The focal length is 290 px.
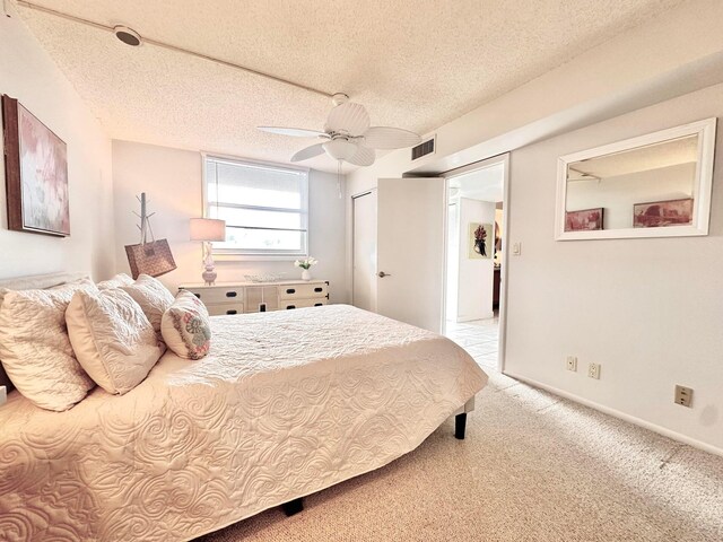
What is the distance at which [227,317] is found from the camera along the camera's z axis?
2.34 m

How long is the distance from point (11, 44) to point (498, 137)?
3058mm

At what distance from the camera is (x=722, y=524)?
1.26 metres

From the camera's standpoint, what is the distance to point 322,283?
13.2ft

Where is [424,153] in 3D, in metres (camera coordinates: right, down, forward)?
(0.68, -1.29, 3.17)

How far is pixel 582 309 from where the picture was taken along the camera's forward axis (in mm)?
2283

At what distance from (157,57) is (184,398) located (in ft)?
7.07

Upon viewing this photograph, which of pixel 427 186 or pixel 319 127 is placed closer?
pixel 319 127

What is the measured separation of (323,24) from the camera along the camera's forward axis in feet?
5.35

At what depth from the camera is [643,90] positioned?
1.71m

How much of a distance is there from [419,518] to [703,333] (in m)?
1.96

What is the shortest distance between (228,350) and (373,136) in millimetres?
1656

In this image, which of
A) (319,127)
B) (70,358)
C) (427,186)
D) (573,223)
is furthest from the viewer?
(427,186)

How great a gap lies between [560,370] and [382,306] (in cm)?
182

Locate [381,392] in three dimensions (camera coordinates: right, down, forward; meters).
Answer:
(0.10, 0.61, 1.46)

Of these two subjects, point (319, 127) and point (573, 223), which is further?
point (319, 127)

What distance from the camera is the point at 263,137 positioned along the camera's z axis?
3.17 meters

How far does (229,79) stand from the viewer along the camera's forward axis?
2.14 m

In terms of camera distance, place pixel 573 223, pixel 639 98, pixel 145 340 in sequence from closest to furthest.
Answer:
1. pixel 145 340
2. pixel 639 98
3. pixel 573 223

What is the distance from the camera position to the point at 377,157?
152 inches

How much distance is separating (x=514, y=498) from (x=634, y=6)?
2.55 metres

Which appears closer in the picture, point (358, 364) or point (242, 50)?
point (358, 364)

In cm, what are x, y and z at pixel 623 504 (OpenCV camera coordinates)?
(122, 109, 136)
